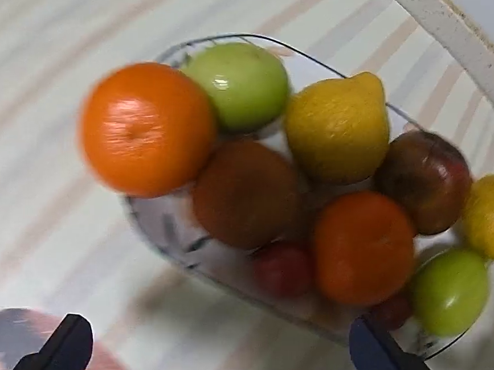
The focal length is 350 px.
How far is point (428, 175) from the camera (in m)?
0.171
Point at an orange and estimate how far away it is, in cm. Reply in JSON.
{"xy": [148, 126], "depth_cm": 13.8}
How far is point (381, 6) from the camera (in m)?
0.270
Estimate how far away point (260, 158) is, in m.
0.161
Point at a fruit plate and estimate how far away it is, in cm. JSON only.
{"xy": [167, 223], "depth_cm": 18.8}
